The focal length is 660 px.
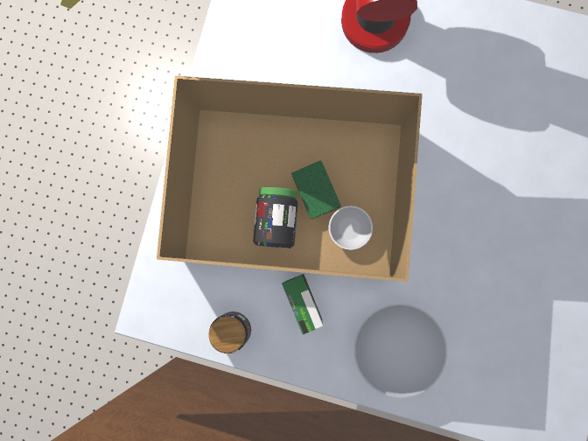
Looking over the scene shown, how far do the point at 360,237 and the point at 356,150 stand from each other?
0.167m

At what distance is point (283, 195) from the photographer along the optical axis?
120.1cm

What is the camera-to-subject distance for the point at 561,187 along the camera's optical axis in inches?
49.68

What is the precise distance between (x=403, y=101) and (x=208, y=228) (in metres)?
0.441

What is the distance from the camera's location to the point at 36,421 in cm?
211.3

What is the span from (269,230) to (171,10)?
1.282 m

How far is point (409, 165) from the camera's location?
3.642ft

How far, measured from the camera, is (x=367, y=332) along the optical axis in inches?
48.59

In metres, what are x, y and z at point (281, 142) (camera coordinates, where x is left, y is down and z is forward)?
(0.025, -0.151, 1.280)

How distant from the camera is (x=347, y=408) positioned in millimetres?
2077

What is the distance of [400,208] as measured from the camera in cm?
117.8

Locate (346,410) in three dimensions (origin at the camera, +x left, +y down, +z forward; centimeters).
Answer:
(-16.2, 58.3, 203.3)

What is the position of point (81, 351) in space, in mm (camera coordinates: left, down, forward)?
(686, 423, 2124)

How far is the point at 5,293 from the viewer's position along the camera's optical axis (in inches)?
84.39

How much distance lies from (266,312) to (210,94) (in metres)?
0.422

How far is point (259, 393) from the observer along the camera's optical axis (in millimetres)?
1927

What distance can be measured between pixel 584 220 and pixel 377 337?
1.467 ft

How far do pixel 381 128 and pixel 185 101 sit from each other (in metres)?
0.380
